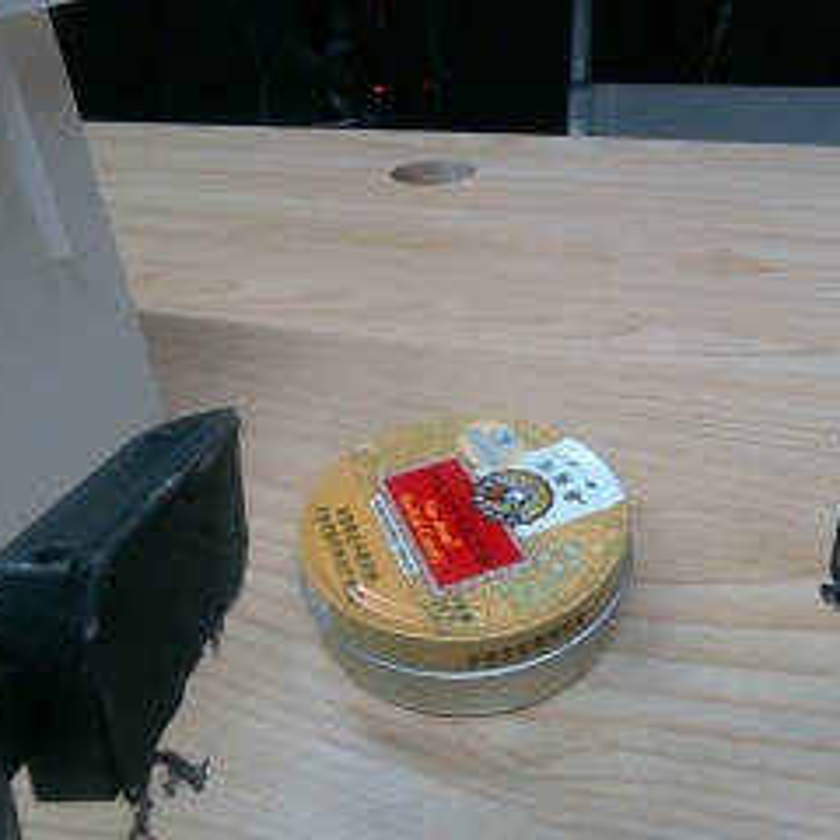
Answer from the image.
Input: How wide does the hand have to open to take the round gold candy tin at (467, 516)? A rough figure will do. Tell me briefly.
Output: The round gold candy tin at (467, 516): about 66 mm.
